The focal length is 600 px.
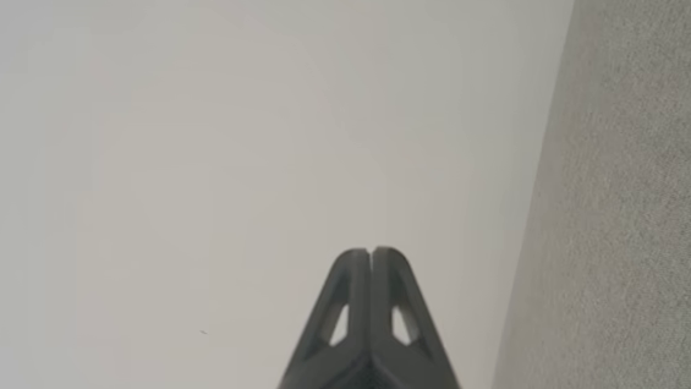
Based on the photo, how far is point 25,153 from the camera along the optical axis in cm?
58.9

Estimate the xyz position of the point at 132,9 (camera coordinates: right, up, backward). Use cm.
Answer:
(-19.1, 16.6, -53.7)

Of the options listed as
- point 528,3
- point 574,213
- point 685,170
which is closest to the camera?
point 685,170

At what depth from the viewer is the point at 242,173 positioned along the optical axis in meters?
0.606

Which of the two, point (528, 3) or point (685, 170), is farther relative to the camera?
point (528, 3)

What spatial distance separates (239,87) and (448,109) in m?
0.202

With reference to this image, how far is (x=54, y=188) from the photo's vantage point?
607mm

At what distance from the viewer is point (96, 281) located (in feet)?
2.158

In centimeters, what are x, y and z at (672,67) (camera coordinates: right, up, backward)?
(12.7, 4.9, -22.9)

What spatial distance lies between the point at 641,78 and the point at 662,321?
0.101 meters

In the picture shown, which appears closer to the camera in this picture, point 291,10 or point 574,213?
point 574,213

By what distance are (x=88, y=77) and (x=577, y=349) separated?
0.474 metres

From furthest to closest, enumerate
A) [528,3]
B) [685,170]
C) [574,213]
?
[528,3] → [574,213] → [685,170]

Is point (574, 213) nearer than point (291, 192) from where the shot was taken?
Yes

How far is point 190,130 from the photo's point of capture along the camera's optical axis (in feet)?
1.942

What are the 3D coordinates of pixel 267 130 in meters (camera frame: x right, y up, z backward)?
(-0.077, 0.063, -0.590)

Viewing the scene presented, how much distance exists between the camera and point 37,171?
0.598 m

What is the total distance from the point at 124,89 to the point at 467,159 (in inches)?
13.37

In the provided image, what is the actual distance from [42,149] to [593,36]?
0.508m

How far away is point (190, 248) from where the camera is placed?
644 mm

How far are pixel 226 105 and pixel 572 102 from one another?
13.64 inches

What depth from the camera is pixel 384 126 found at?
1.924 feet

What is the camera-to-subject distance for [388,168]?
1.987ft
